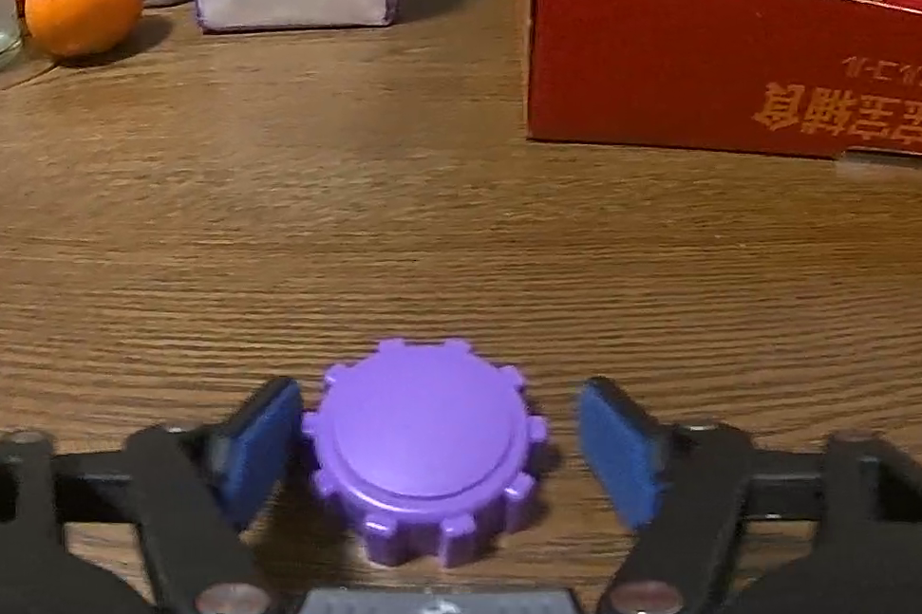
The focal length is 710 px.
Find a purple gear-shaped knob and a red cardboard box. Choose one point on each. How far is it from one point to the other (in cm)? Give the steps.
Purple gear-shaped knob: at (423, 438), depth ≈ 14.3 cm
Red cardboard box: at (644, 48), depth ≈ 23.5 cm
Gap across the image ≈ 12.8 cm
Depth gap = 23.5 - 14.3 = 9.2 cm
Total distance = √(gap across the image² + depth gap²) = √(12.8² + 9.2²) = 15.8 cm
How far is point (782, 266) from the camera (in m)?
0.211
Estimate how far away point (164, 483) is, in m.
0.084
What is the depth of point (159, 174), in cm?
25.0
